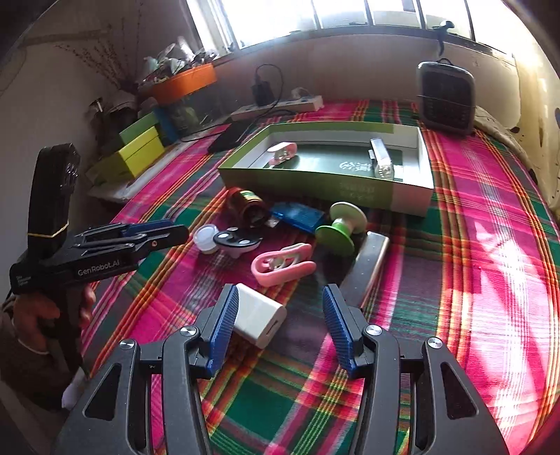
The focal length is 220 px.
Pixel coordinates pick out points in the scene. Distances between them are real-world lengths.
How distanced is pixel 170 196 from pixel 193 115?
0.408 metres

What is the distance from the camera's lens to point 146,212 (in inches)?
12.51

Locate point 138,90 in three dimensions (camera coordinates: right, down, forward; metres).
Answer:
(-0.479, -0.491, 0.492)

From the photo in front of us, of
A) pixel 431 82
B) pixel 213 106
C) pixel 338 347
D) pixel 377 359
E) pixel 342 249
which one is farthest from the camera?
pixel 213 106

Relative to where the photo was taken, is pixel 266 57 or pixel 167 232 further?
pixel 266 57

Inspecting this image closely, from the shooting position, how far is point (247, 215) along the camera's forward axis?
19.6 centimetres

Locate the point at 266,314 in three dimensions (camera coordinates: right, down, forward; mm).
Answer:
(-8, 51, 132)

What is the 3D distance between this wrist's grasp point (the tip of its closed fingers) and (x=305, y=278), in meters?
0.041

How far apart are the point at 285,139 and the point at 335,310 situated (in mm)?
313

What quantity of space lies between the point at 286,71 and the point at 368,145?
41.7 cm

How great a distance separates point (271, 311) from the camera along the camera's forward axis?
5.19 inches

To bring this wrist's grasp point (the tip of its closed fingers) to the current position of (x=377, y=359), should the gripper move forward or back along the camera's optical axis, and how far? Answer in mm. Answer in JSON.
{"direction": "back", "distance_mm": 70}

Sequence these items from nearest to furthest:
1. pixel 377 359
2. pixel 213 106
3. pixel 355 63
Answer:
1. pixel 377 359
2. pixel 355 63
3. pixel 213 106

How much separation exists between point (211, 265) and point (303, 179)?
0.123 meters

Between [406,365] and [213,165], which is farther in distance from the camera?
[213,165]

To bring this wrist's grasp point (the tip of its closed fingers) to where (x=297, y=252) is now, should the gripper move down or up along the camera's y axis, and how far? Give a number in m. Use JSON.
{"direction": "up", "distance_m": 0.023}

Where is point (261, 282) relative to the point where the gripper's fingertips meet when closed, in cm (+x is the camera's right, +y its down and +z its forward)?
(-1.4, 0.1, 3.5)

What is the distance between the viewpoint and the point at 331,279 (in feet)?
0.520

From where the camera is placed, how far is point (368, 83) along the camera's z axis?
421 millimetres

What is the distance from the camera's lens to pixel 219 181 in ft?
1.011

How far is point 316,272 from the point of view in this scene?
0.166 metres

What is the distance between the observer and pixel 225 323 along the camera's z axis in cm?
8.8

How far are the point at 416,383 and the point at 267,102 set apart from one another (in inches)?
24.10

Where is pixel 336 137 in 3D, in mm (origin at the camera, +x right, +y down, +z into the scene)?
(88, -147, 294)

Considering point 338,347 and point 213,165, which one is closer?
point 338,347

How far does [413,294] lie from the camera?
0.425 feet

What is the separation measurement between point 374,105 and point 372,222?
0.403 meters
